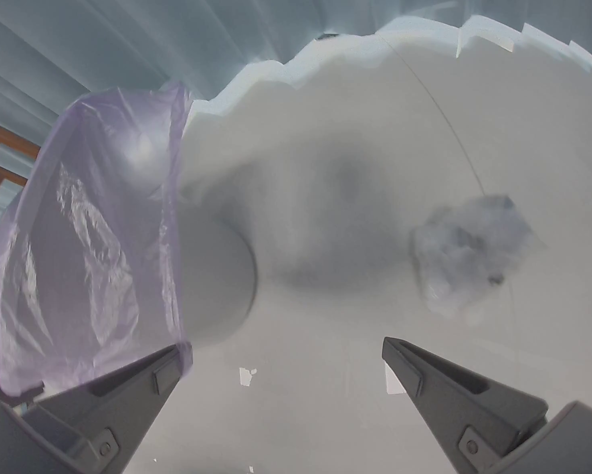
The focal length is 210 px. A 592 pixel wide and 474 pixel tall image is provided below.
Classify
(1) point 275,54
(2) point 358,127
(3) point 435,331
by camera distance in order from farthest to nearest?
(1) point 275,54
(2) point 358,127
(3) point 435,331

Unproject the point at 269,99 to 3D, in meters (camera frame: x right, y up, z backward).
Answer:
(-0.051, 0.276, -0.371)

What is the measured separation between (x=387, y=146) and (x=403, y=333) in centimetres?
22.9

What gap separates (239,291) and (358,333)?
0.146 metres

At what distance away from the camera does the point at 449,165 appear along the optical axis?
21.1cm

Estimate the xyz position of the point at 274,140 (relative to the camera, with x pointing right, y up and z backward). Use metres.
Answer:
(-0.036, 0.163, -0.331)

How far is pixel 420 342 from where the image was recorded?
0.166 metres

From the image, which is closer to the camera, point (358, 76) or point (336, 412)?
point (336, 412)

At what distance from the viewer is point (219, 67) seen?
378mm

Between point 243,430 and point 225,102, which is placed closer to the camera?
point 243,430

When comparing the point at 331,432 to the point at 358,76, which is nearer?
the point at 331,432

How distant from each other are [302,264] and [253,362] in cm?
13.5

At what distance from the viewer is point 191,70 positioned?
35.7 cm

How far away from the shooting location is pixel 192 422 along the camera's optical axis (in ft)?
0.740

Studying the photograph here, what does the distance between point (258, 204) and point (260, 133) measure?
0.487 feet

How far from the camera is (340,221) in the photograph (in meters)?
0.245

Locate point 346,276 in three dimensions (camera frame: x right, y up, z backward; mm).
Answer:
(55, -43, -218)

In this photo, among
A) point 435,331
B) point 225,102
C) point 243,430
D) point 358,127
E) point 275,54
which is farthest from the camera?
point 225,102

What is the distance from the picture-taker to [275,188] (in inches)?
11.66

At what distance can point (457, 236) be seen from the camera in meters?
0.173

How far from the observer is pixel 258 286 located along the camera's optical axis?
256mm

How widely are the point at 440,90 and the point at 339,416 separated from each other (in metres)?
0.462

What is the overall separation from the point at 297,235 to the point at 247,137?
0.739ft
